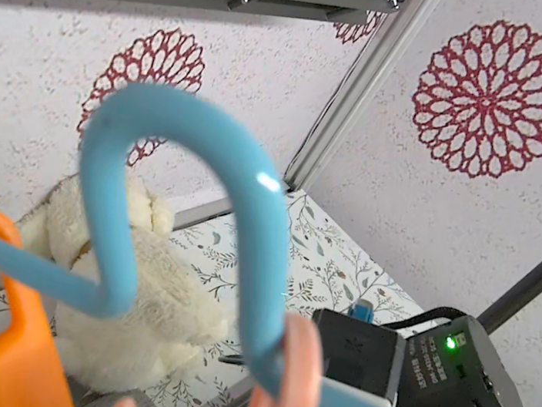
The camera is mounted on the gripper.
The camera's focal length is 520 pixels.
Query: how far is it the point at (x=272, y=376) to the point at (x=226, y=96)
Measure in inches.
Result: 26 inches
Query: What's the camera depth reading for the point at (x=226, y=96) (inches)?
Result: 28 inches
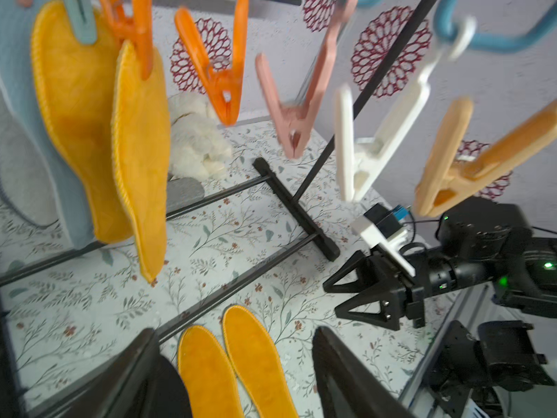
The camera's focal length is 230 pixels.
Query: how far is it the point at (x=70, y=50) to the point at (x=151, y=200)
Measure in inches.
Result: 5 inches
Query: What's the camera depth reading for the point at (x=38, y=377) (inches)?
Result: 10 inches
